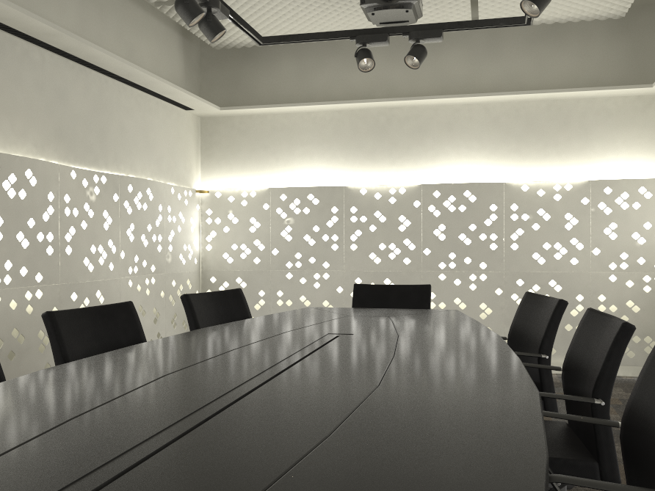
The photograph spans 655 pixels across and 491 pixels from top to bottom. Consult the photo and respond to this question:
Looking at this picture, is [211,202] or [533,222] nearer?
[533,222]

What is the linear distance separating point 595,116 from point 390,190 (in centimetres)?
158

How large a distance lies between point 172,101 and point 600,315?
3.67m

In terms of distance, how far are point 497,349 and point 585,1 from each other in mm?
3072

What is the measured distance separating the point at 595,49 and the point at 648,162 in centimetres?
90

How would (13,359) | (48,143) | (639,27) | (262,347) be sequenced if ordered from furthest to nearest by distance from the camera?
1. (639,27)
2. (48,143)
3. (13,359)
4. (262,347)

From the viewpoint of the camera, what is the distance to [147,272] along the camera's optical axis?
4504 mm

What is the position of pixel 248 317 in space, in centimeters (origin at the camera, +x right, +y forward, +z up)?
(-38, 315, -35)

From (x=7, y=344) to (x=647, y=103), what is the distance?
436 centimetres

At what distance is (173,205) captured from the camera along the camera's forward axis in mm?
4859

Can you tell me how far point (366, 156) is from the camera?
16.8 feet

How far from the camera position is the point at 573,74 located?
15.5 ft

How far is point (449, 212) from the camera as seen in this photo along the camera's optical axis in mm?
4807

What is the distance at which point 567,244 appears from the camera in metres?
4.61

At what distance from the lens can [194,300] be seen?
2.88 metres

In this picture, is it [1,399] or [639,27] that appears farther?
[639,27]

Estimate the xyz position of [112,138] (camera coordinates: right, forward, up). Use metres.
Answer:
(-1.37, 4.17, 0.68)

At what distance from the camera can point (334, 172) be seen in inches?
203

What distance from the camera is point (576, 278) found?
460 cm

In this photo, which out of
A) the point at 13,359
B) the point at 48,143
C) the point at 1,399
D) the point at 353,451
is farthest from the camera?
the point at 48,143

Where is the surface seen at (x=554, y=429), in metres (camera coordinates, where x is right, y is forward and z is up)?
(0.72, 2.05, -0.58)

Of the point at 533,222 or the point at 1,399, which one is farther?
the point at 533,222

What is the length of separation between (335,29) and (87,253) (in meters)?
2.30
